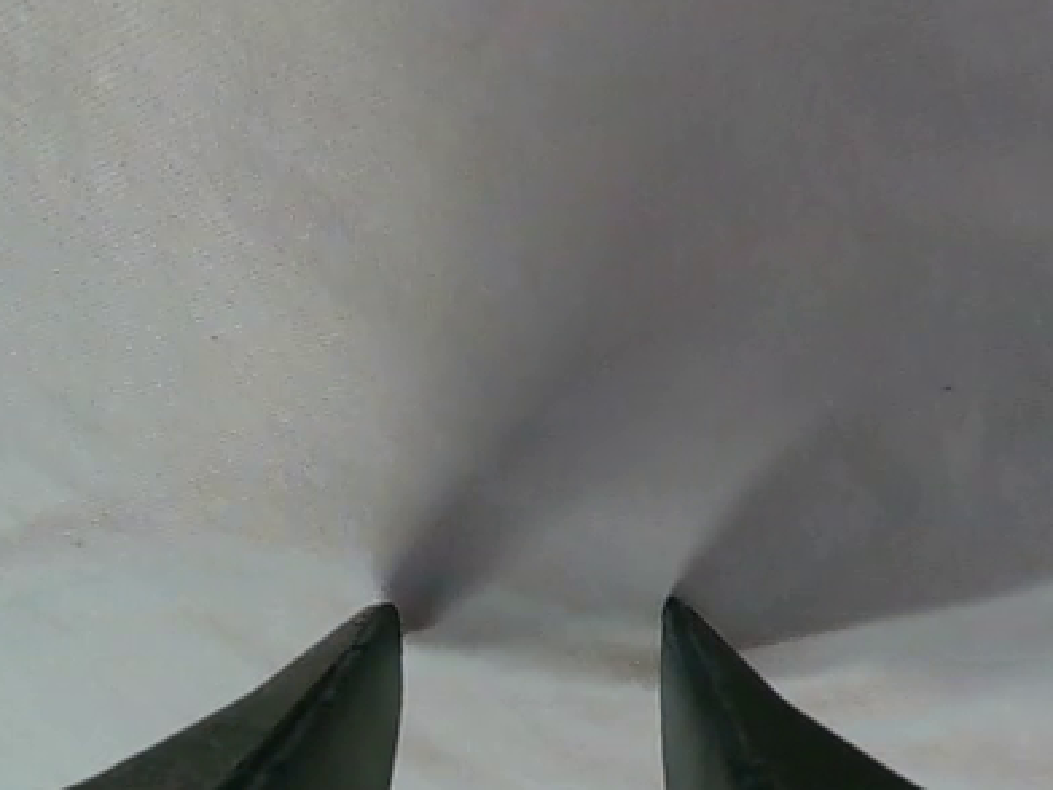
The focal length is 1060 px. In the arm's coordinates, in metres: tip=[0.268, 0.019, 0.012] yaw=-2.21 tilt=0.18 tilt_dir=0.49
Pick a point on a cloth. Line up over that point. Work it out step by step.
Cloth: pixel (492, 184)
Where the gripper would land: (528, 621)
Offset right in the image: about -0.001 m
Offset up in the image: about 0.069 m
Image right, in the arm's axes = (cos(yaw), sin(yaw)) = (cos(-2.21), sin(-2.21)) = (-0.597, -0.803)
Image up, in the arm's axes = (-sin(yaw), cos(yaw)) = (0.803, -0.597)
Move = offset right * image right + offset up * image up = -0.001 * (-0.597, -0.803) + 0.069 * (0.803, -0.597) = (0.056, -0.040) m
New position = tip + move = (0.268, 0.019) + (0.056, -0.040) = (0.324, -0.021) m
Distance to move = sqrt(0.056^2 + (-0.040)^2) = 0.069 m
Lined up before moving (within 0.02 m)? 0.069 >= 0.02, so no
